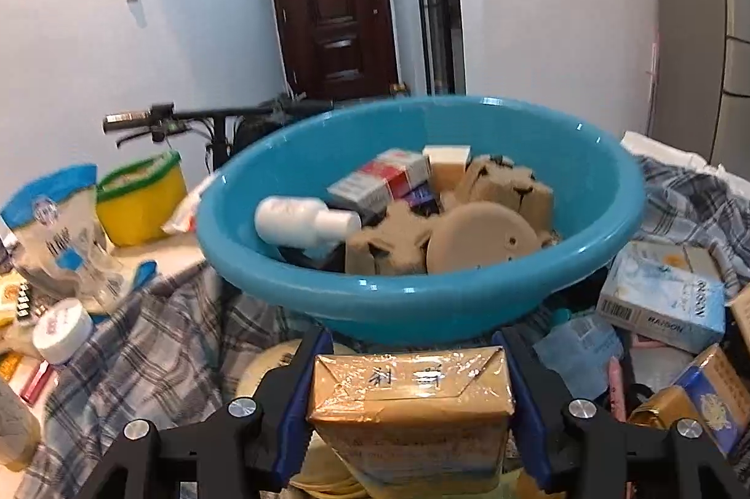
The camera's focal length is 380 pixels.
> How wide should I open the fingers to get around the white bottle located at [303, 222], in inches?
1.6 inches
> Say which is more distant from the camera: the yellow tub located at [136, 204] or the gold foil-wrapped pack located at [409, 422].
the yellow tub
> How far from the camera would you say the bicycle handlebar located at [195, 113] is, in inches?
24.4 inches
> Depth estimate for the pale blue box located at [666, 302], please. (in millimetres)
194 millimetres
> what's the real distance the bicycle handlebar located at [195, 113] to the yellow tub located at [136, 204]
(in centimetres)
32.4 centimetres
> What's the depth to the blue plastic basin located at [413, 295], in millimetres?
154 millimetres
